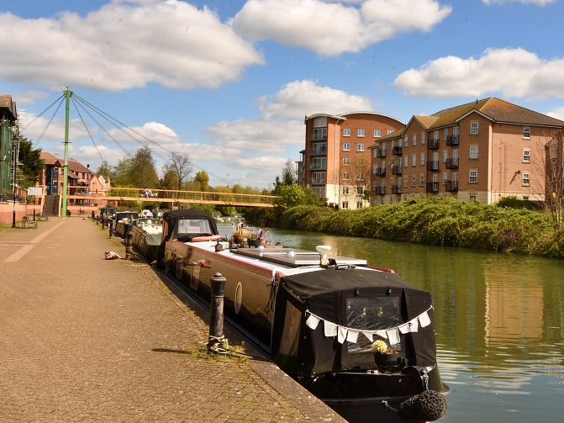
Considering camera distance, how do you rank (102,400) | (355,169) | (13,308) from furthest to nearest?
(355,169)
(13,308)
(102,400)

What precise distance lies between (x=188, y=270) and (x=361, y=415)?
28.2ft

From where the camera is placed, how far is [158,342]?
315 inches

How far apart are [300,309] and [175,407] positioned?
1.78 m

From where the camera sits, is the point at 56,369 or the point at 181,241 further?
the point at 181,241

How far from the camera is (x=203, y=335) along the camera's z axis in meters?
8.56

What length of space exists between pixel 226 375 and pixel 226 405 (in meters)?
1.04

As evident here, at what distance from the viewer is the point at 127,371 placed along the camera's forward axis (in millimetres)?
6579

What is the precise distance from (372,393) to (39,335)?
438 centimetres

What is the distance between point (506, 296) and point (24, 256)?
563 inches

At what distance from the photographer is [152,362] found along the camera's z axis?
7.01 metres

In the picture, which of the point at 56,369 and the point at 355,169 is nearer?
the point at 56,369

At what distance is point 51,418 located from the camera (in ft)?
16.7

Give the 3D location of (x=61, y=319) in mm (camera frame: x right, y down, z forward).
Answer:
(-3204, 1569, 9385)

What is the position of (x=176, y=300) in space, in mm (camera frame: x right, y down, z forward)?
(-1943, 1643, 11713)

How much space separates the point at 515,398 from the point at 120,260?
1422cm

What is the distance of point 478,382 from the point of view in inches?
348

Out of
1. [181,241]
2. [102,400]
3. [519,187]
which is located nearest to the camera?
[102,400]

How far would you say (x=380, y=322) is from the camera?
6523mm

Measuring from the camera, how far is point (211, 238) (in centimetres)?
1564

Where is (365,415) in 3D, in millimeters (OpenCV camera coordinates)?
(855, 2090, 6384)

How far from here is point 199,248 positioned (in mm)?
13343
